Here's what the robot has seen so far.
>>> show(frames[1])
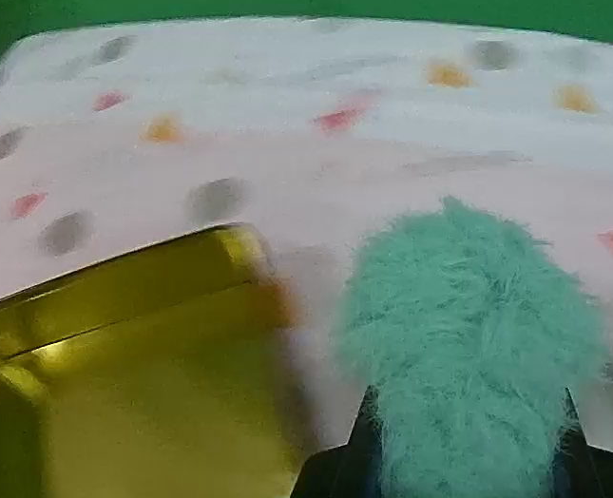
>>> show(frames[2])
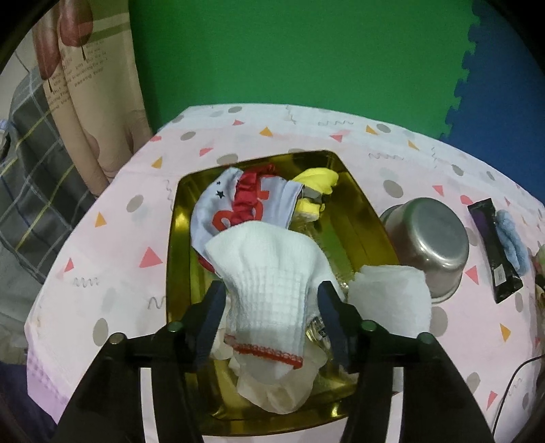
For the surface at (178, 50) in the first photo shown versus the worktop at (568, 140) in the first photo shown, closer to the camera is the worktop at (568, 140) in the first photo shown.
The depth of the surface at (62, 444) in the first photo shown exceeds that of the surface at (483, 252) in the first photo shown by 0.130 m.
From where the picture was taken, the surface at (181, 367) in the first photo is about 0.283 m away.
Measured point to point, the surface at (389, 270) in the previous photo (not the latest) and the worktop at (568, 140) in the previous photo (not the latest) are 0.226 m apart.
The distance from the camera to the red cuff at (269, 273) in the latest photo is 0.115 m.
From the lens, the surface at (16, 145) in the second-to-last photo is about 0.422 m away.
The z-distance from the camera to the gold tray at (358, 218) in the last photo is 0.190 m.
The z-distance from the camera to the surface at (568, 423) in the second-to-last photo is 0.110 m.
